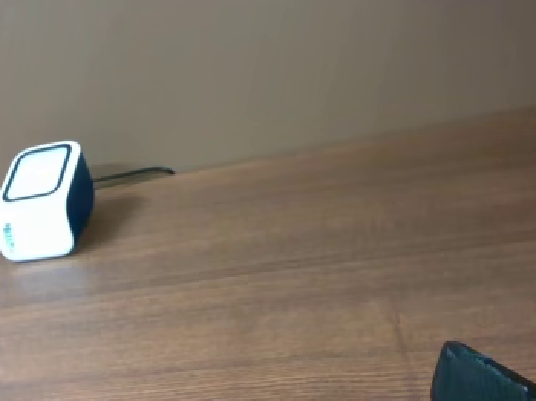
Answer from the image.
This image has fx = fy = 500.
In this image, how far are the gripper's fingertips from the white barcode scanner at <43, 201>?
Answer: Around 44.7 cm, I'd say.
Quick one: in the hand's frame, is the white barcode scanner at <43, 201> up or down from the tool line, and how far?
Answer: You'd move 16.0 cm down.
